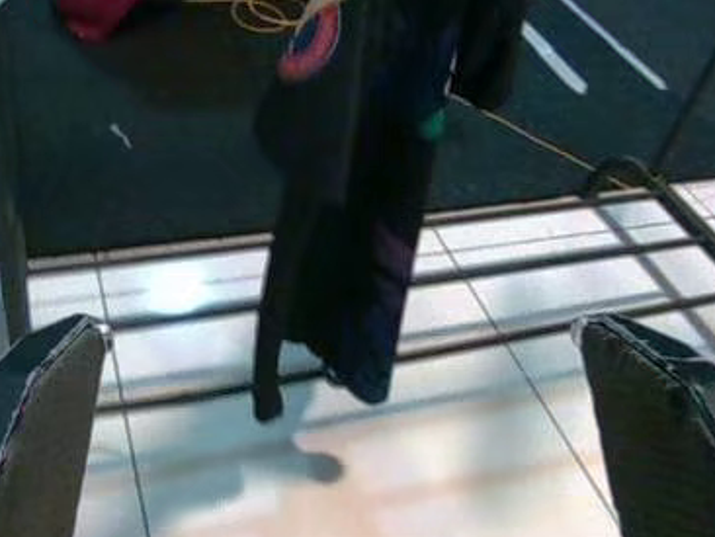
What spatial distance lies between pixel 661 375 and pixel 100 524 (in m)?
0.92

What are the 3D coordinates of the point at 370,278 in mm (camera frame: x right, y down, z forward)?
(10, 8, 770)

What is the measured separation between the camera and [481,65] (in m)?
0.74

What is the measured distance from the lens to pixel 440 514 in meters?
1.00

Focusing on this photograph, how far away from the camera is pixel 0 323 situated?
1.04 m

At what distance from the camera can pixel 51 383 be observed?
0.09m

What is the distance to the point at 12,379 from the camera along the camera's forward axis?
3.35 inches

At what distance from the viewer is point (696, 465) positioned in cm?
8.6

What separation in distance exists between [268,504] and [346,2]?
656 mm

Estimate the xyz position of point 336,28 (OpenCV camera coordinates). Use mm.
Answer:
(-15, -163, 530)

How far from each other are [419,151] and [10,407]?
62.6 centimetres

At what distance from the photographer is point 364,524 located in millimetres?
977

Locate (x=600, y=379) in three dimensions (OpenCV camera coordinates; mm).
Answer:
(33, 15, 112)

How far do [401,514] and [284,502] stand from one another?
145 mm

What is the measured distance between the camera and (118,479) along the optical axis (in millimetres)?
953

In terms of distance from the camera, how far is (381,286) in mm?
765
